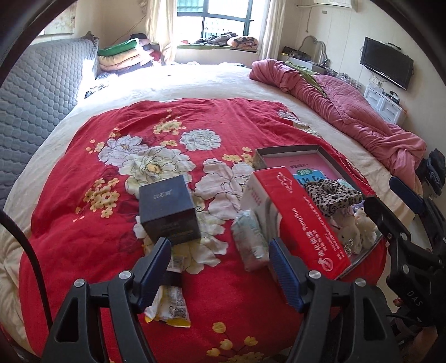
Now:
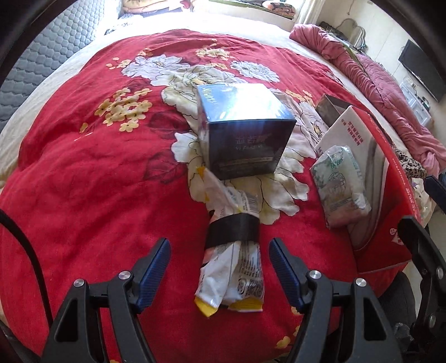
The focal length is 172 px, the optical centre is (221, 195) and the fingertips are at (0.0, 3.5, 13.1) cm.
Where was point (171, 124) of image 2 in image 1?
[133, 209]
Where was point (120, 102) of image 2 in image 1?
[99, 192]
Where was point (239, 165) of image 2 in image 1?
[174, 237]
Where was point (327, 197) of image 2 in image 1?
[240, 250]
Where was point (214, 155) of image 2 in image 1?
[152, 237]
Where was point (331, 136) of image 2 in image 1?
[244, 200]
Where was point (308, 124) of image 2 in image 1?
[236, 187]
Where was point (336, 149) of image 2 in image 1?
[240, 214]
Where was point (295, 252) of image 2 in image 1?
[215, 291]
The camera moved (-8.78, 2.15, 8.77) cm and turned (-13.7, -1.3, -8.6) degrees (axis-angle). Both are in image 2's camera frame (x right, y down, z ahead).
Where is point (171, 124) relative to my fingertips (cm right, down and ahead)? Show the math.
Match in image 1: (133, 209)
Lens distortion: too large to triangulate
Depth ≈ 18.9 cm
Right of the camera ≈ -6.1 cm
Down from the camera ≈ -8.6 cm
Offset = (right, down, depth) - fingertips = (-6.1, -8.6, 18.9) - (0.0, 3.5, 13.1) = (-6.1, -12.1, 5.8) cm
Between the fingers? no
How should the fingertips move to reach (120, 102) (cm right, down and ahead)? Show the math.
Match in image 1: (99, 192)
Lens distortion: too large to triangulate
Depth ≈ 18.5 cm
Right of the camera ≈ -14.3 cm
Down from the camera ≈ -13.2 cm
Offset = (right, down, depth) - fingertips = (-14.3, -13.2, 18.5) - (0.0, 3.5, 13.1) = (-14.3, -16.7, 5.4) cm
Between the fingers? no
